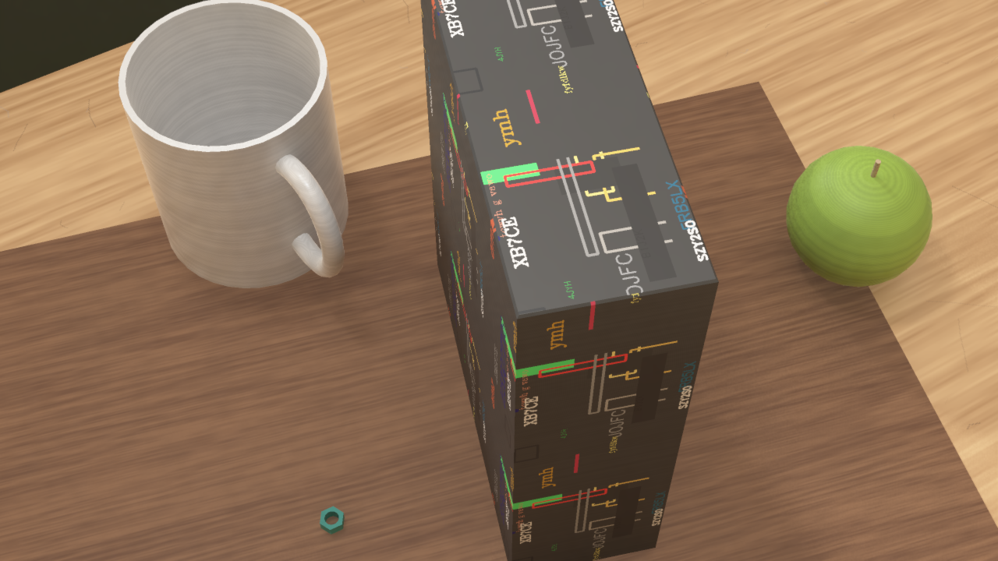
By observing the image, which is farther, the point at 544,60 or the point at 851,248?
the point at 851,248

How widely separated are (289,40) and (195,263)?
0.382ft

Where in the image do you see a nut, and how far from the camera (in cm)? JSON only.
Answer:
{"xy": [329, 513], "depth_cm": 59.2}

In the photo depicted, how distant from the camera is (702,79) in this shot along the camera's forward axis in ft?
2.43

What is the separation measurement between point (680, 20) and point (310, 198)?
10.99 inches

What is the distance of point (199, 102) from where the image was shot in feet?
2.20

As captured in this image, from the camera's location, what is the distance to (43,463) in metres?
0.61

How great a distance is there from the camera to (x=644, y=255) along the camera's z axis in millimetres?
422

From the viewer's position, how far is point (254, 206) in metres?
0.61

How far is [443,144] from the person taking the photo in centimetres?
53.6

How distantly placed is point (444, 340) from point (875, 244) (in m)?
0.20

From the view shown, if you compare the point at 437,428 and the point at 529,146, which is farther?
the point at 437,428

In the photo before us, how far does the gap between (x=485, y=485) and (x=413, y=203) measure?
0.527 ft

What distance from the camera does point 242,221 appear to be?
0.62 metres

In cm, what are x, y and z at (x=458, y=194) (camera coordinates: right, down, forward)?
(-1.5, -3.2, 51.4)

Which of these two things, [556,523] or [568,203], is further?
[556,523]

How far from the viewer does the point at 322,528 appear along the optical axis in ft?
1.94

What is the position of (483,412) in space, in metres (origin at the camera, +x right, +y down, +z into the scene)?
(-0.006, 0.055, 0.568)
